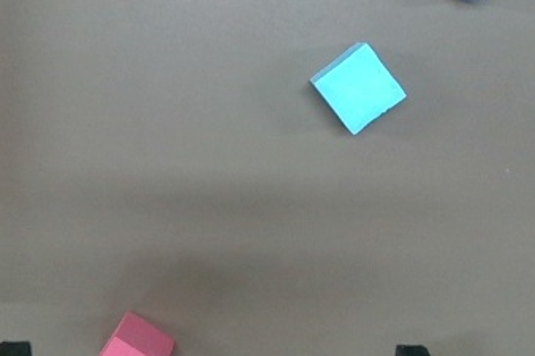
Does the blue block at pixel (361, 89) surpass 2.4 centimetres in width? Yes
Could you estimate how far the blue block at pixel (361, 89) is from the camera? 21.6 inches from the camera.
